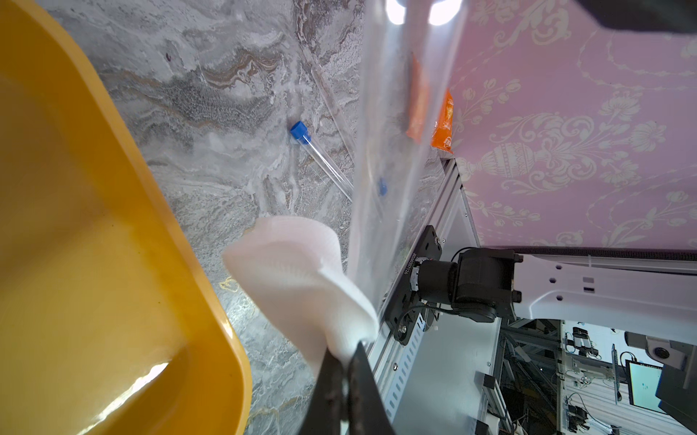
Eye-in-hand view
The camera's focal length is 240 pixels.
The camera's distance to the surface at (240, 81) is greater than its distance to the surface at (199, 302) by 8.0 centimetres.
Looking at the surface at (502, 78) and the surface at (321, 202), the one further back is the surface at (502, 78).
The distance from the camera to the surface at (307, 167) is 26.8 centimetres.
The camera sees the surface at (220, 93) at a depth of 20.5 centimetres.
The estimated distance from the surface at (502, 78) to the surface at (321, 202) is 43.3 centimetres.
The estimated distance from the surface at (199, 302) to the surface at (84, 16) is 17.9 centimetres.
